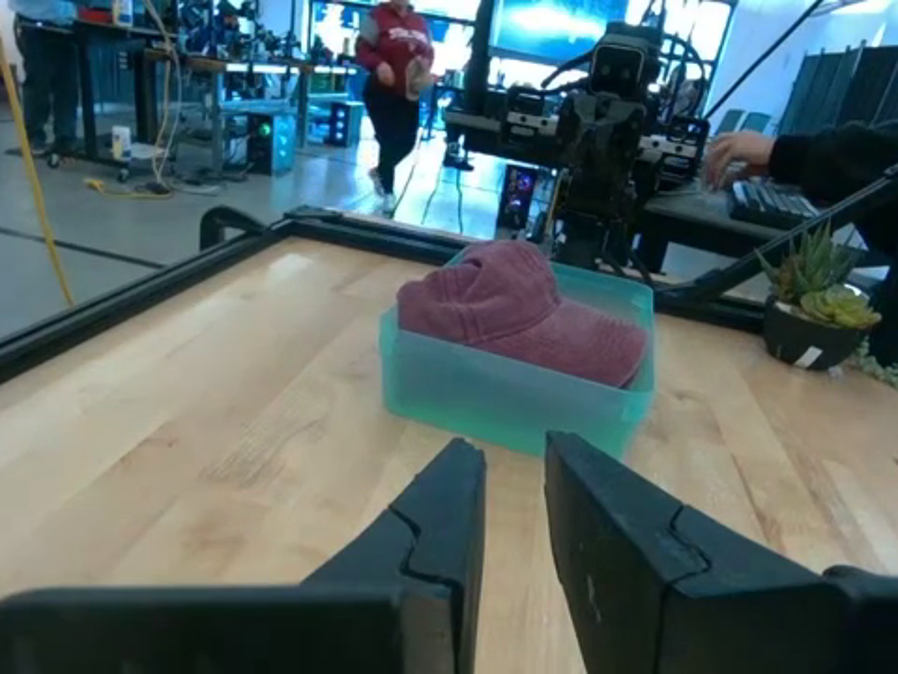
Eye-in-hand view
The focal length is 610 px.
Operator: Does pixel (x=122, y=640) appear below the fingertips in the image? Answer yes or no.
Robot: Yes.
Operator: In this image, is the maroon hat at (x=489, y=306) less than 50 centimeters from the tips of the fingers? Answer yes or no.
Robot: Yes.
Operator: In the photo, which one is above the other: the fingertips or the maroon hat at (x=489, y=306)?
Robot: The maroon hat at (x=489, y=306).
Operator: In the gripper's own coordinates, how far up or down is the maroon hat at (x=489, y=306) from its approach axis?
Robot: Down 7.0 centimeters.
